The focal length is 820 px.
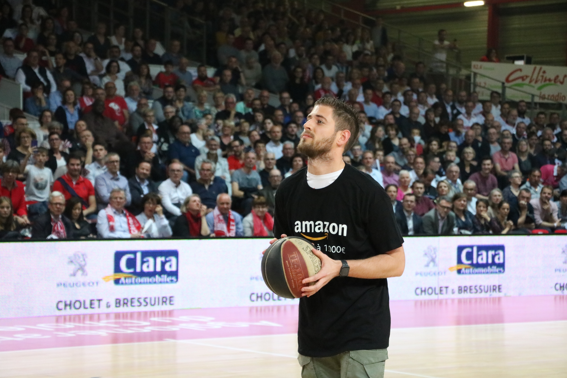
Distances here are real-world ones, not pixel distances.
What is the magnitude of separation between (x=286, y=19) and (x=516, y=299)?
950 cm

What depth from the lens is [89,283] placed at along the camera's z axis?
10727mm

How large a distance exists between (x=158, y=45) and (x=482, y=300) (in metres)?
8.68

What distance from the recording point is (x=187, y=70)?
53.4ft

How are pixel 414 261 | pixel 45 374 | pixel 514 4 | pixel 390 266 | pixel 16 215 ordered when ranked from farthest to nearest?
pixel 514 4, pixel 414 261, pixel 16 215, pixel 45 374, pixel 390 266

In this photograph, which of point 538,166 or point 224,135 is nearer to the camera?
point 224,135

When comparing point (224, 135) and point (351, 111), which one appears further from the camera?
point (224, 135)

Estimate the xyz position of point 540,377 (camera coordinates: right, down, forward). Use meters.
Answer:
(2.25, 1.66, 7.18)

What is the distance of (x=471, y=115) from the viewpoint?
64.2 ft

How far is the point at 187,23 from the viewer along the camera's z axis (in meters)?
18.1

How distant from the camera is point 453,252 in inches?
525

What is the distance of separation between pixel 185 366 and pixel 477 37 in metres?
22.9

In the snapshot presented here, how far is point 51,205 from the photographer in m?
10.8

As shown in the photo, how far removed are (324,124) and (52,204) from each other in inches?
304

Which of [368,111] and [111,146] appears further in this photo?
[368,111]

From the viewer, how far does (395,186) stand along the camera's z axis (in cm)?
1394

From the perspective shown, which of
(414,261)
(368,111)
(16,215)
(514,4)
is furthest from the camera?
(514,4)

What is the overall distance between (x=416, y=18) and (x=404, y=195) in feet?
55.5

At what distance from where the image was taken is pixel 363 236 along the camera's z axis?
3793 mm

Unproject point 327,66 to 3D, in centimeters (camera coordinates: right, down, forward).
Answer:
(101, -281, 1872)

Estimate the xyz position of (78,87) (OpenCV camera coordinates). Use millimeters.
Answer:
(-3535, -1742, 14086)

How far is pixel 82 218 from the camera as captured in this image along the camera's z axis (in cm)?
1109

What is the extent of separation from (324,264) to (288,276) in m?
0.20
